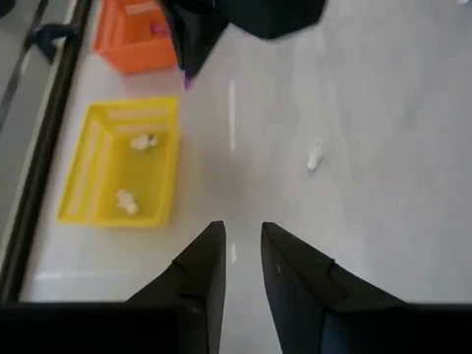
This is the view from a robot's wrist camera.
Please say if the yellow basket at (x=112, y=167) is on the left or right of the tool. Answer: left
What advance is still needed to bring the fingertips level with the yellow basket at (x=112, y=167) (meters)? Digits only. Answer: 0.282
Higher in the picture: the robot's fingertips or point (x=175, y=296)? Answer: the robot's fingertips
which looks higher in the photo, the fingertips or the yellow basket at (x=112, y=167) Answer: the yellow basket at (x=112, y=167)
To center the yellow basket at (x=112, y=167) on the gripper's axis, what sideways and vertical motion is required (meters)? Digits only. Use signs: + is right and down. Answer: (-0.139, 0.065)
